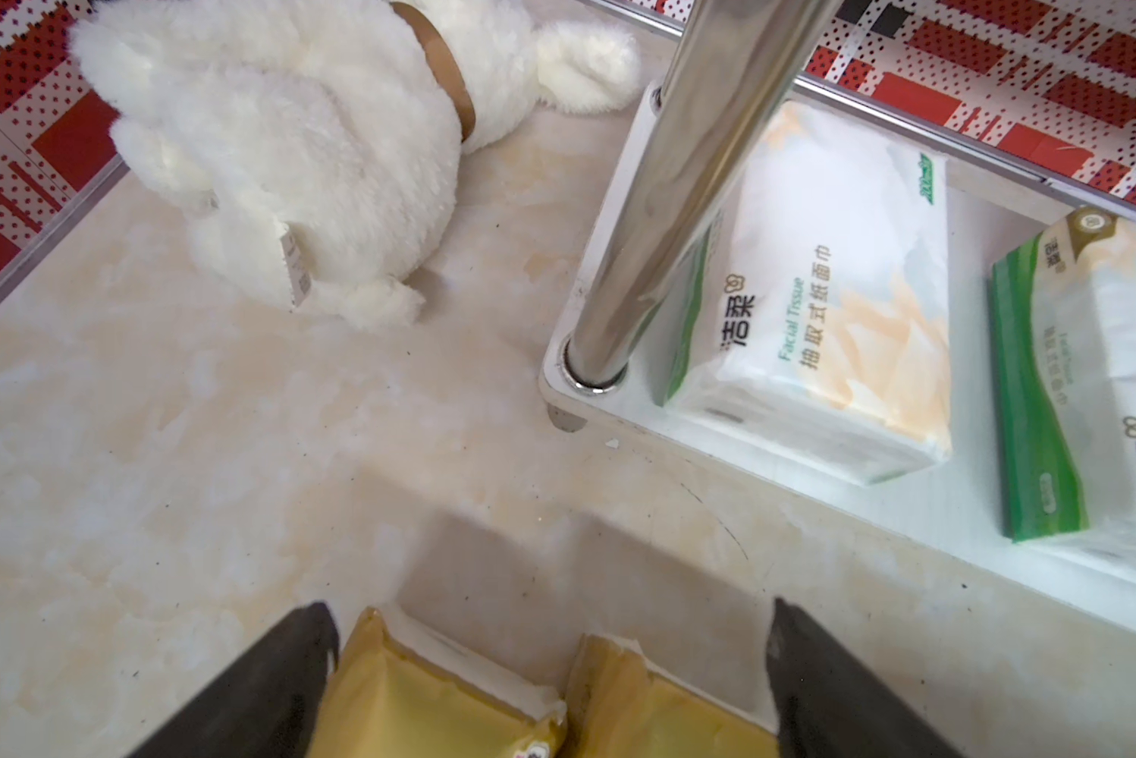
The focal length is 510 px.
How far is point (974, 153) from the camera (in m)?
0.443
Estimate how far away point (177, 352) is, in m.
0.268
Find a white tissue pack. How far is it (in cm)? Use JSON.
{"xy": [810, 366], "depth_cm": 17.0}
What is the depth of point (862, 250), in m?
0.190
